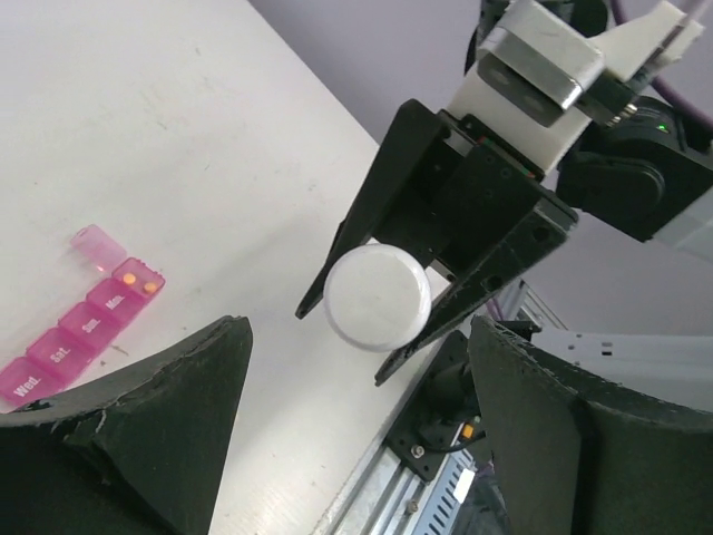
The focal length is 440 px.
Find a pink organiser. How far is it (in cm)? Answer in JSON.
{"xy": [56, 359], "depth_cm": 32.4}
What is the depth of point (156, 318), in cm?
39.7
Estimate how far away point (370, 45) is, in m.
0.669
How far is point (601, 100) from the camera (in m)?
0.169
